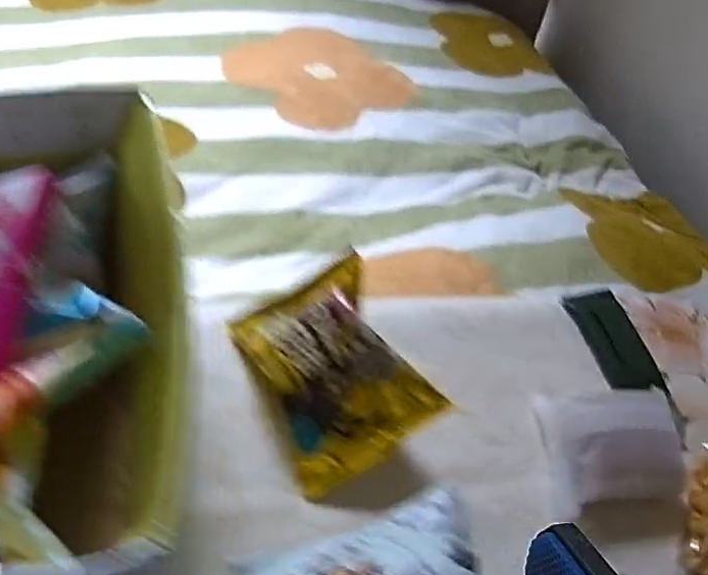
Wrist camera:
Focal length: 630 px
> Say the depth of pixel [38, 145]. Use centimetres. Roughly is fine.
31 centimetres
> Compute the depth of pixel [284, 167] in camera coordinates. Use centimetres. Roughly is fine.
78 centimetres
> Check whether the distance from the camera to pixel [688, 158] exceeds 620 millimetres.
Yes
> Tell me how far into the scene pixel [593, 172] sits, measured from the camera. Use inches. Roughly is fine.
35 inches
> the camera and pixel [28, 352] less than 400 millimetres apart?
Yes
